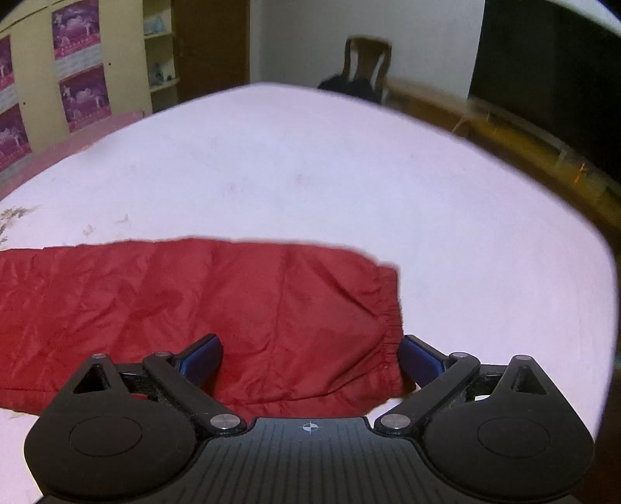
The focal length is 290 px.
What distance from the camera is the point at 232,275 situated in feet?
0.596

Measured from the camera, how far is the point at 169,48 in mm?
1805

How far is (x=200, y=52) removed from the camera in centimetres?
203.7

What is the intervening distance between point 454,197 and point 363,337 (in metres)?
0.227

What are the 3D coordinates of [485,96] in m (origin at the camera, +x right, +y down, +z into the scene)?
(0.876, -0.867, 1.057)

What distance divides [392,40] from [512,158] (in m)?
1.176

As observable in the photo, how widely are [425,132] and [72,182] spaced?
59.1 cm

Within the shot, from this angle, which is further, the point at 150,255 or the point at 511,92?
the point at 511,92

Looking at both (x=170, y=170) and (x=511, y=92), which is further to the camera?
(x=511, y=92)

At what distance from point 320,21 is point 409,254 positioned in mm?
2468

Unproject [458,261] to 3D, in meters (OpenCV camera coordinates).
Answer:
(0.124, -0.007, 0.221)

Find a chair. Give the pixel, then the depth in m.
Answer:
[365, 65], 1.610 m

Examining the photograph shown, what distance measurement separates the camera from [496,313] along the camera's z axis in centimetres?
18.4

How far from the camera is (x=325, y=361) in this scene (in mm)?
142

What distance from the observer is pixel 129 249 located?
7.84 inches

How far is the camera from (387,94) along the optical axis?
1.561 metres

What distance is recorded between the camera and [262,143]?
1.167 feet

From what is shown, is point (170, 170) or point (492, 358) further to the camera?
point (170, 170)

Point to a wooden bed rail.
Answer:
[524, 136]
